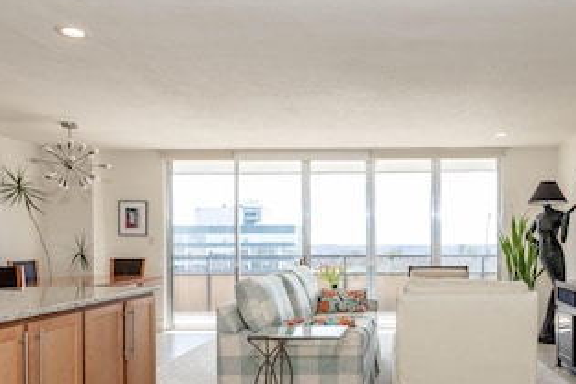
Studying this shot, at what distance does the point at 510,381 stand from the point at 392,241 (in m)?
4.99

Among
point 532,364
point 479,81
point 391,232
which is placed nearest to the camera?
point 532,364

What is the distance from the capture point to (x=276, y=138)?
6.56m

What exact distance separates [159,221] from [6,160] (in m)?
1.83

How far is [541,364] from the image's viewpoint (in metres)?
4.52

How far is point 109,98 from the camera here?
199 inches

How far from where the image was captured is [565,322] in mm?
4505

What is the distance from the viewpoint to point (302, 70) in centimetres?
403

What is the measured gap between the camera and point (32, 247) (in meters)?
7.32

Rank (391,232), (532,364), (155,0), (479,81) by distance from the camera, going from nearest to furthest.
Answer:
(532,364), (155,0), (479,81), (391,232)

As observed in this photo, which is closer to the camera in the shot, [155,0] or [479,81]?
[155,0]

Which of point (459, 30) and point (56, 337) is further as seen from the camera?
point (459, 30)

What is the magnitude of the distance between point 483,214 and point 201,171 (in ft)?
13.1

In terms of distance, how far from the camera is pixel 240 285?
12.0ft

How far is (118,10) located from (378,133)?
3485 mm

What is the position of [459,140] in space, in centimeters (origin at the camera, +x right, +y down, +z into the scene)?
(211, -63, 639)

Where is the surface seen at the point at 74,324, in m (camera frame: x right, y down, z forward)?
(-1.03, 0.67, 2.81)

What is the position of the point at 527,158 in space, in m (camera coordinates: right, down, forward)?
(3.21, -0.45, 6.81)

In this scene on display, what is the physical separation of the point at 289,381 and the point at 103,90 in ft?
9.47

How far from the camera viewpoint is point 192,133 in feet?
21.1

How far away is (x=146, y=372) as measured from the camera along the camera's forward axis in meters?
3.62

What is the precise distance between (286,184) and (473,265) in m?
2.87
